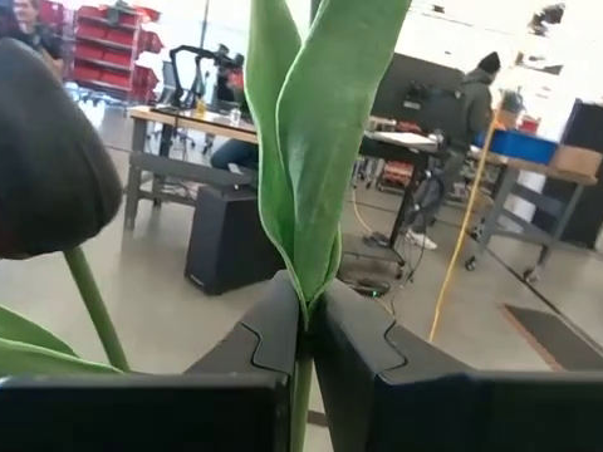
Input: How far is the spot at x=533, y=367 from where the picture was taken? Measure in metres.
Output: 2.31
Input: How far off is the spot at x=407, y=226 from whoever took this picture? Measure in metres.
Output: 3.24
Input: Estimate, in the real 3D scene, the distance from the spot at x=235, y=89 to the spot at x=533, y=367. Measure in metres.
Output: 2.44
Input: distance the spot at x=439, y=246 and the spot at x=407, y=226
Measure in metres.
Output: 0.76
Input: How far back from the lens is the spot at x=456, y=114? Measure in metres.
Output: 2.77
Input: What's the camera's distance to the spot at x=439, y=246? Measure in metres.
Output: 3.83
Input: Are the camera and the spot at x=270, y=271 separated by more than 1 metre?
Output: Yes
Input: Need depth of the spot at x=170, y=162 from the camera. Measure in metres.
Output: 2.49
